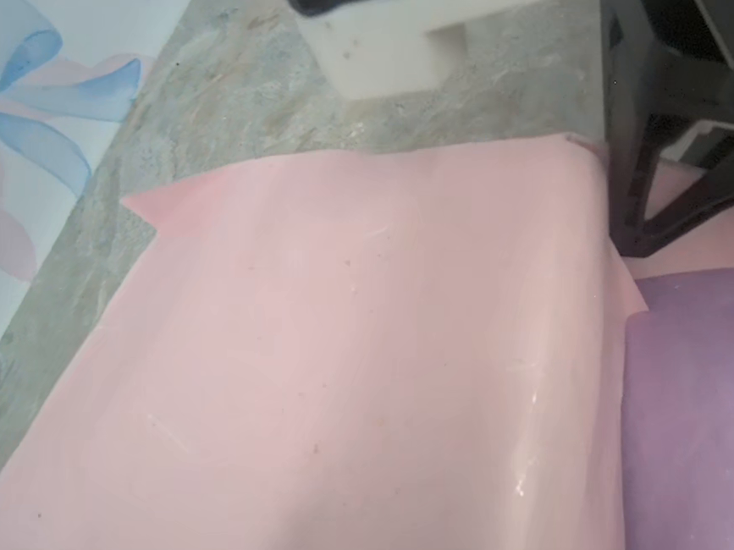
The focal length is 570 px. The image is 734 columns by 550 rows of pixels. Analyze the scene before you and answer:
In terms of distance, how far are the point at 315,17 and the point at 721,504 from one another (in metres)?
0.16

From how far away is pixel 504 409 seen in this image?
130mm

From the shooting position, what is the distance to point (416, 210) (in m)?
0.17

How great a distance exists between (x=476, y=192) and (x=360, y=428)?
0.07 m

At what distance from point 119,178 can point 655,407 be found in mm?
412

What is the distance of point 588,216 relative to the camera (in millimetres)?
144

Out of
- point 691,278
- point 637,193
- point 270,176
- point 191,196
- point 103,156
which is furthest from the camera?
point 103,156

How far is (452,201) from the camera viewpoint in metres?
0.17

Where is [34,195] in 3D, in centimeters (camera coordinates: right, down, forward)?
(-23.9, -5.6, 51.3)

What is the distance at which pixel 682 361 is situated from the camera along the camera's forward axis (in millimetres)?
174

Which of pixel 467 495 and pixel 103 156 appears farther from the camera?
pixel 103 156

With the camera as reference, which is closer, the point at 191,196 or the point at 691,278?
the point at 691,278

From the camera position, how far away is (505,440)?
0.13 meters

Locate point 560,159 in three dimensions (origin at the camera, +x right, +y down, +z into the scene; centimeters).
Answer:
(5.4, -3.0, 15.1)

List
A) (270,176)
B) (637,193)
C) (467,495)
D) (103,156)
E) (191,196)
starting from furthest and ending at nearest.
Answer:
(103,156) → (191,196) → (270,176) → (637,193) → (467,495)

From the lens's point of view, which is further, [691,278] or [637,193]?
[691,278]

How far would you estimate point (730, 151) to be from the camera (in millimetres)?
147

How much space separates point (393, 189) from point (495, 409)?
7.8 centimetres

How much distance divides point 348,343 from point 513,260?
0.05m

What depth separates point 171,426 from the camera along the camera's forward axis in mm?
192

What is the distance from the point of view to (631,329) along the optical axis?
18.9 cm

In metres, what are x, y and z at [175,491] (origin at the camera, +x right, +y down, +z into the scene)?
(-0.051, 0.057, 0.180)

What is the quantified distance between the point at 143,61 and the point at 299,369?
1.518 feet
